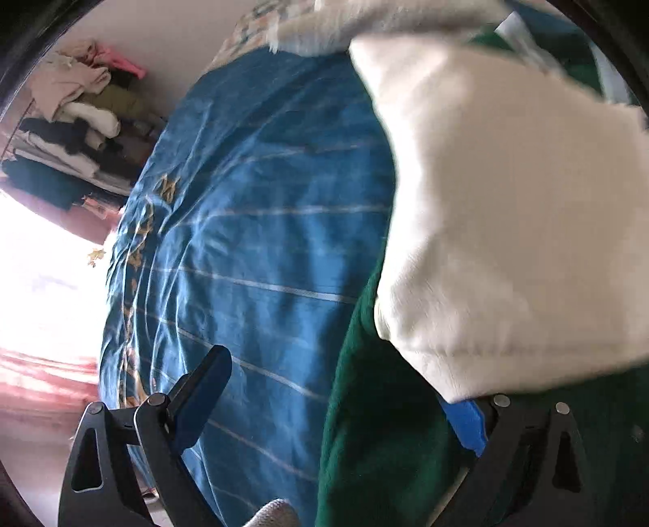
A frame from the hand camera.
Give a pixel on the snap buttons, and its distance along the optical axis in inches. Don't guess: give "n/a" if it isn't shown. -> n/a
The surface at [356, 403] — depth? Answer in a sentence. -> The camera is separated from the surface at [356, 403] by 4.8in.
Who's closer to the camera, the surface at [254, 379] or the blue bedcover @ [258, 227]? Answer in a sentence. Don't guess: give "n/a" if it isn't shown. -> Of the surface at [254, 379] and the blue bedcover @ [258, 227], the camera is closer to the surface at [254, 379].
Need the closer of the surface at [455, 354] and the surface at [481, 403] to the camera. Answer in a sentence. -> Between the surface at [455, 354] and the surface at [481, 403], the one more in the foreground is the surface at [481, 403].
